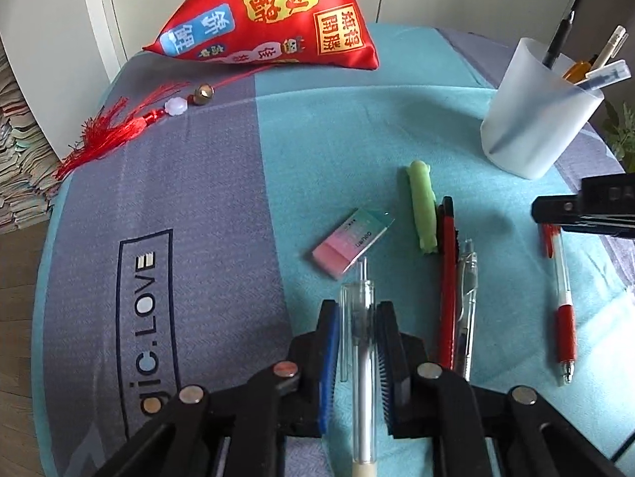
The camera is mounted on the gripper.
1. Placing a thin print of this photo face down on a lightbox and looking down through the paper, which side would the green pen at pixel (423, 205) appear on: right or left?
Left.
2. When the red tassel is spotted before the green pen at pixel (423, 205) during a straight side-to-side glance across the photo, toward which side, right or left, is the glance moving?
Right.
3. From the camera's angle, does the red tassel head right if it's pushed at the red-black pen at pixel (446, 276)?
Yes.
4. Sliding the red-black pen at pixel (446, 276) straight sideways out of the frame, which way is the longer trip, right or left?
Left.
